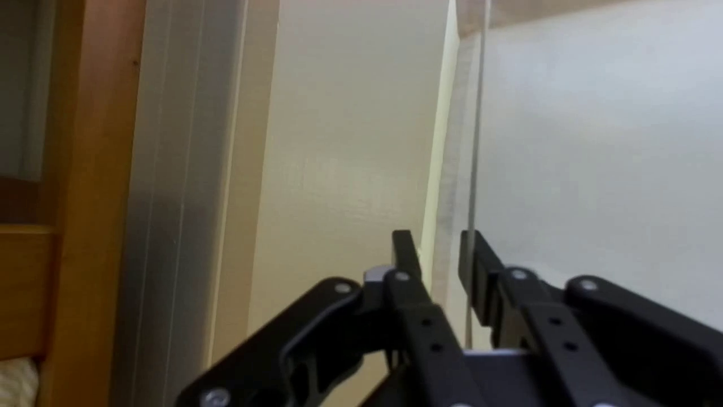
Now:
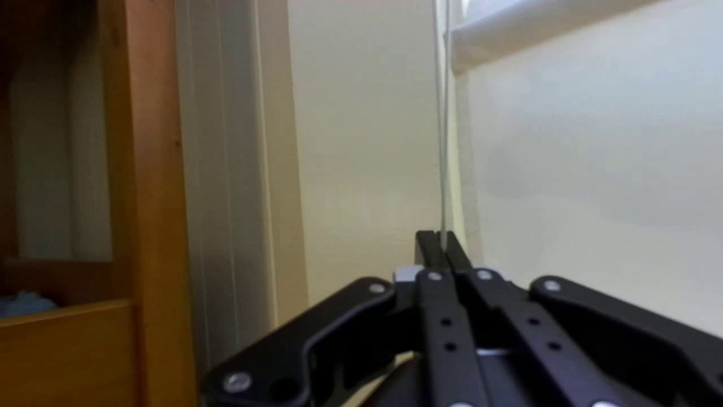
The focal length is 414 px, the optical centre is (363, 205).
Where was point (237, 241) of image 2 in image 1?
[190, 185]
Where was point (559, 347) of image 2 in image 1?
on the gripper
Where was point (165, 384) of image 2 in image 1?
[78, 326]
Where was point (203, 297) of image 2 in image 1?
[145, 239]
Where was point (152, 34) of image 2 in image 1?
out of view
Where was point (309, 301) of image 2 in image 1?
[253, 264]
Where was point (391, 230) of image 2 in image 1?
[353, 204]
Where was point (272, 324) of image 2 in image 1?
[212, 281]
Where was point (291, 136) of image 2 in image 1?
[266, 81]
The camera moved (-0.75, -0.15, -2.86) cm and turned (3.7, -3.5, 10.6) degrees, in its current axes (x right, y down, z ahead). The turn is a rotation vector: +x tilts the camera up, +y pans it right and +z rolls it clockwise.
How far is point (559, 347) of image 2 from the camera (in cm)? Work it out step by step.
In image 1: it moves with the camera, so can't triangulate
Depth ≈ 8.9 cm
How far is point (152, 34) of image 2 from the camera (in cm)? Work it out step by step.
In image 1: out of view, so can't triangulate
Depth ≈ 35.1 cm
